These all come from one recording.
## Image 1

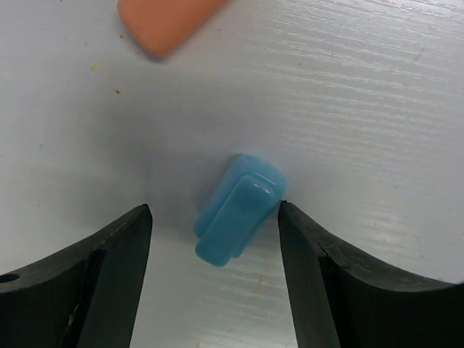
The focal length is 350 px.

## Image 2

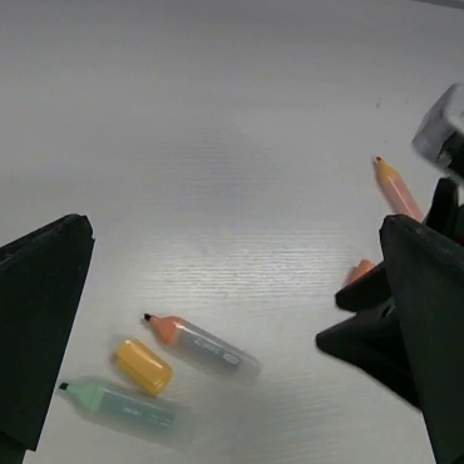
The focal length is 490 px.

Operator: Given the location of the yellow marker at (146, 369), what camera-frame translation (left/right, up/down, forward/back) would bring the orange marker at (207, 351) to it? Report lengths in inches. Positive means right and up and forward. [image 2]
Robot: [-1.7, -0.2, -1.0]
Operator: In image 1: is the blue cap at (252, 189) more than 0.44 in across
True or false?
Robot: true
